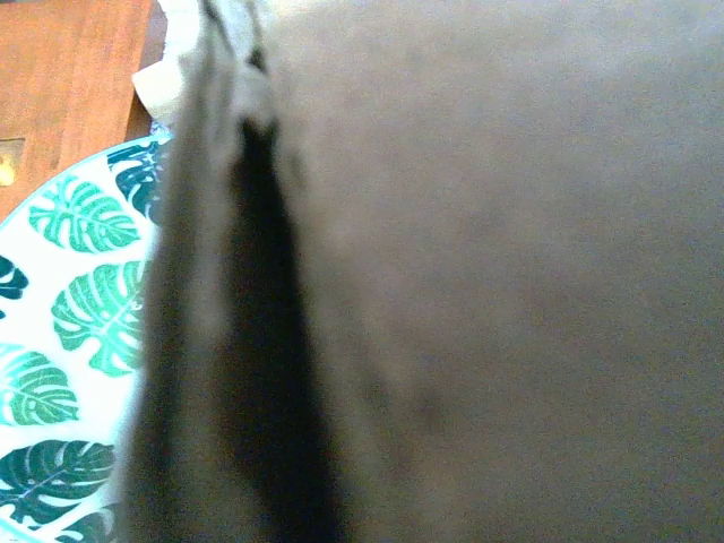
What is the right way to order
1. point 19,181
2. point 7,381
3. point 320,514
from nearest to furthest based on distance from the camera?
point 320,514 < point 7,381 < point 19,181

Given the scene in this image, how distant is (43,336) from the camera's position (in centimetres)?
14.3

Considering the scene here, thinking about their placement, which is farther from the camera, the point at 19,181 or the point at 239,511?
the point at 19,181

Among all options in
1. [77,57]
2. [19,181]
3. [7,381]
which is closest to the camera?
[7,381]

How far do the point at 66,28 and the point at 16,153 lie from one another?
3.02 inches

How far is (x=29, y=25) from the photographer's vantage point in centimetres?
22.5

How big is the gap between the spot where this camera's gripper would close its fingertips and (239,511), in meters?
0.040

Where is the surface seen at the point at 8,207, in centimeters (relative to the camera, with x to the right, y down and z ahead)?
(-15.1, -2.7, 18.4)

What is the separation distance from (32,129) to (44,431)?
0.143 metres

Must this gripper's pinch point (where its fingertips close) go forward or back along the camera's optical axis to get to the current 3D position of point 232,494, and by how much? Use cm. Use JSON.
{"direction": "back", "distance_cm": 3.3}

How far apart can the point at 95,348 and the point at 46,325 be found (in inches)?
0.72

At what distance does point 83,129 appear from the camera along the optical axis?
197mm

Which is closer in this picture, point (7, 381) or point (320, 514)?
point (320, 514)

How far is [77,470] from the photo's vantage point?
12.8cm

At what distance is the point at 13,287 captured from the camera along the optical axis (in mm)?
139

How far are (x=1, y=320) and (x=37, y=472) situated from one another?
4.6 cm

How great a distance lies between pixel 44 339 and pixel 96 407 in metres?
0.028

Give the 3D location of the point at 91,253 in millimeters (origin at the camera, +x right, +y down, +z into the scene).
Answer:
(-100, -7, 160)

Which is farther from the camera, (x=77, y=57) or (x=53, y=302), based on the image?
(x=77, y=57)

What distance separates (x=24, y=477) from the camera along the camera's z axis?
11.8 cm

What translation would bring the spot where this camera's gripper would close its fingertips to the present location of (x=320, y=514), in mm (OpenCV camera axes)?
(-8, -3, -37)

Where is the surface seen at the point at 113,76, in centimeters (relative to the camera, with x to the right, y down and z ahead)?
(-12.1, -9.4, 20.8)

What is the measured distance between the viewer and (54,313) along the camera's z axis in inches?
5.84

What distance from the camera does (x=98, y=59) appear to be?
0.213 meters

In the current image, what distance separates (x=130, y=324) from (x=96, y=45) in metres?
0.148

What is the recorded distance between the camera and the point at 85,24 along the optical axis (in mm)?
223
